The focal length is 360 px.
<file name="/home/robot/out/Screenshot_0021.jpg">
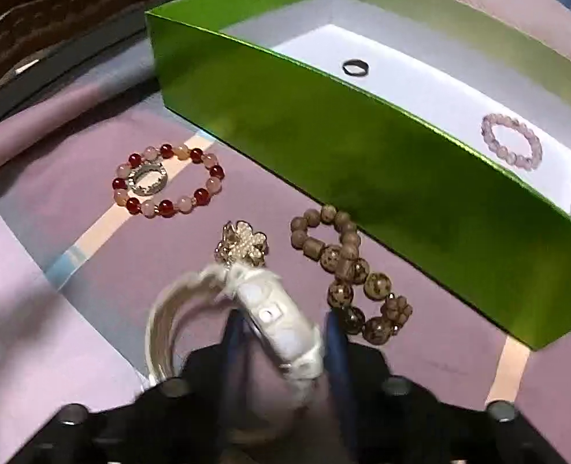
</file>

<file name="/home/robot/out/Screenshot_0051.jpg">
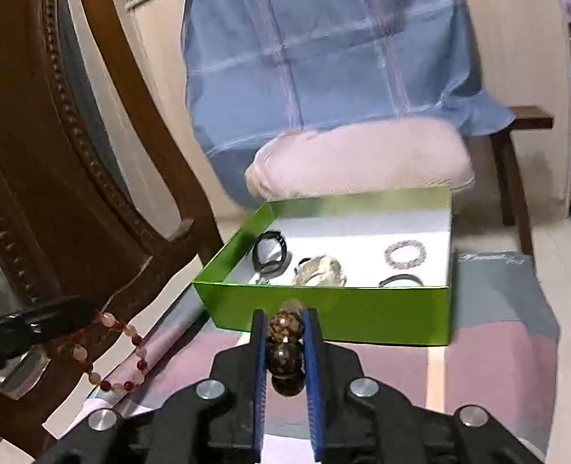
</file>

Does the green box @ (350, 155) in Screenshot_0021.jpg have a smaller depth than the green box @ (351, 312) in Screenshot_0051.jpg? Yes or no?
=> Yes
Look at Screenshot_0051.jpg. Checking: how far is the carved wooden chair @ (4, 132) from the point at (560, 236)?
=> 1413 millimetres
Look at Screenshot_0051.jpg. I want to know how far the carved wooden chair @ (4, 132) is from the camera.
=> 264 millimetres
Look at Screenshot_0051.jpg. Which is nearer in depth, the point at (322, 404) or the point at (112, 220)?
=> The point at (322, 404)
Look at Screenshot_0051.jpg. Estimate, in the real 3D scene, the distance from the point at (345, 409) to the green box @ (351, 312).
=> 252 millimetres
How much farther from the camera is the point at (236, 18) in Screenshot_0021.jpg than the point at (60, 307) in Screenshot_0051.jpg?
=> 64 millimetres
